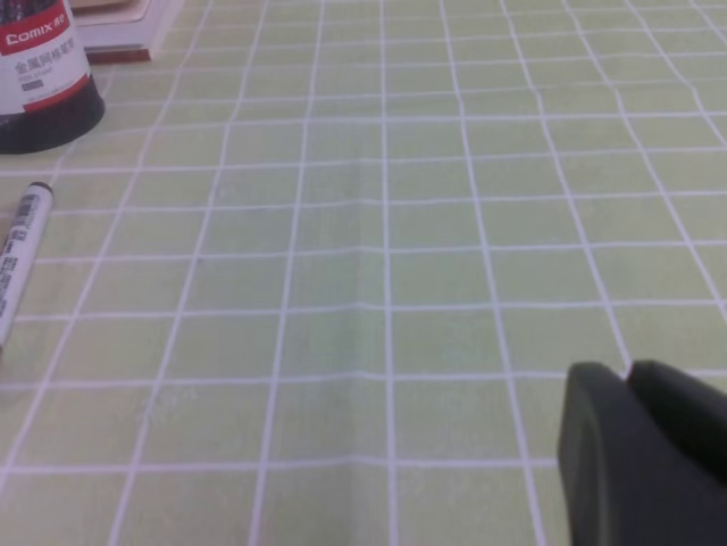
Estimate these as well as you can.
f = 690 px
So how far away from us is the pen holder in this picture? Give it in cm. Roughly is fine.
39 centimeters.
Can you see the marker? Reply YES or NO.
YES.
